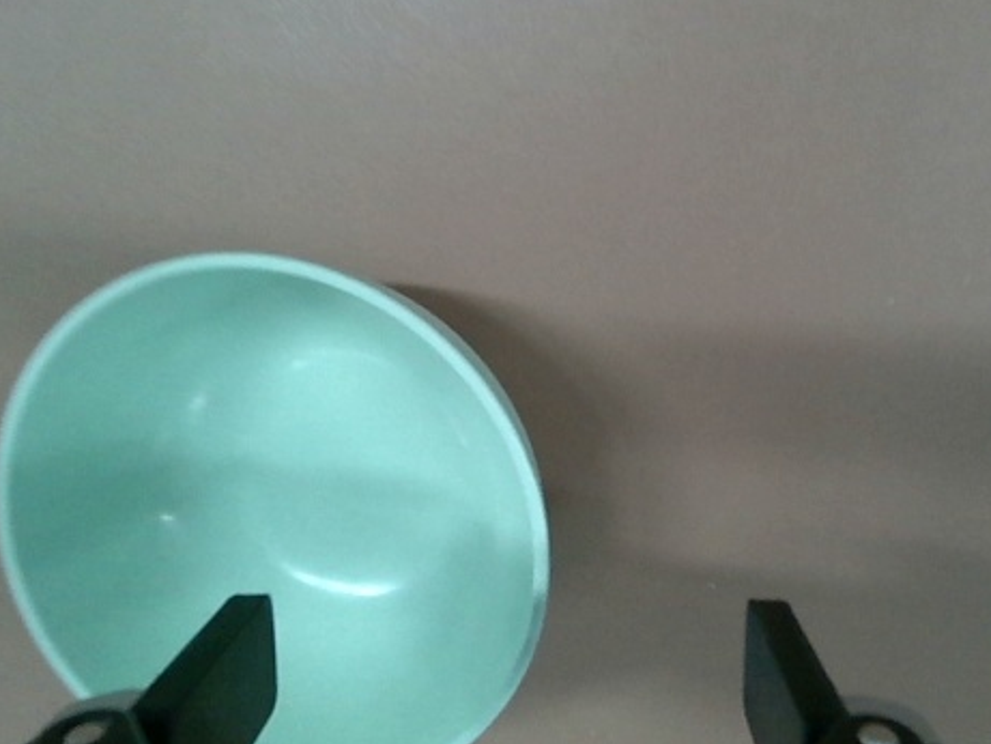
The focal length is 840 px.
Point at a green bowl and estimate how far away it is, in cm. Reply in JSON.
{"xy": [239, 422], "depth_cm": 23.8}
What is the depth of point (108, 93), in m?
0.23
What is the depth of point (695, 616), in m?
0.24
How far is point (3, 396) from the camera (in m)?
0.26
